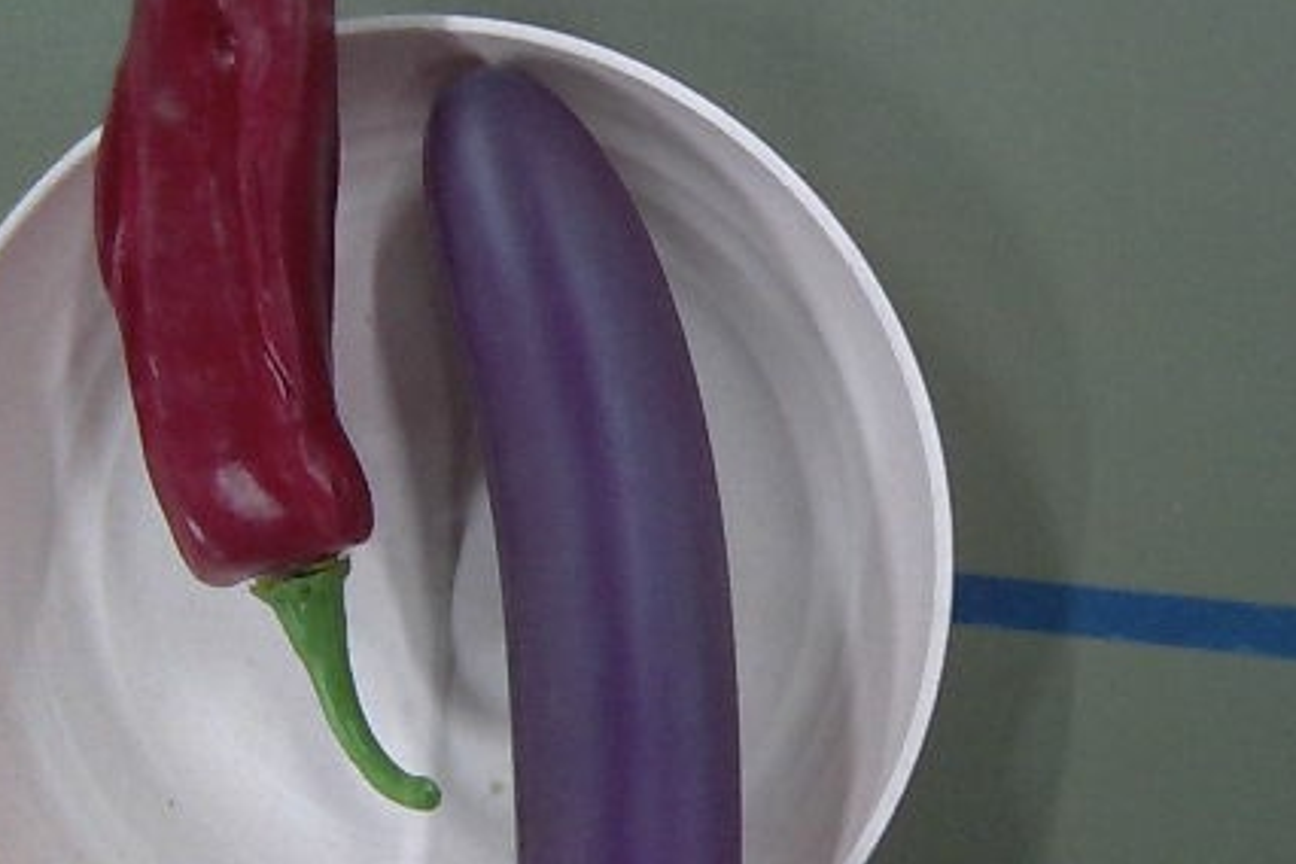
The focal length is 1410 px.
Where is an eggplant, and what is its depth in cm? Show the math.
Position in the image: (582, 384)
Opposite edges: (508, 643), (733, 623)
Apparent span = √((733 − 508)² + (643 − 623)²) = 226 px
Real span ≈ 3.8 cm
Distance from the camera = focal length × real span ÷ apparent span = 1410 × 3.8 ÷ 226 = 23.7 cm
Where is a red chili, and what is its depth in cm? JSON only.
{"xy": [217, 144], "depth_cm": 23.4}
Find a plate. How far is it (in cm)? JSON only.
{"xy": [150, 795], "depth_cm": 28.0}
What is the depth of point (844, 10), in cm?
27.6
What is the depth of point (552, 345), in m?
0.240
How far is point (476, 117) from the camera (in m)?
0.250
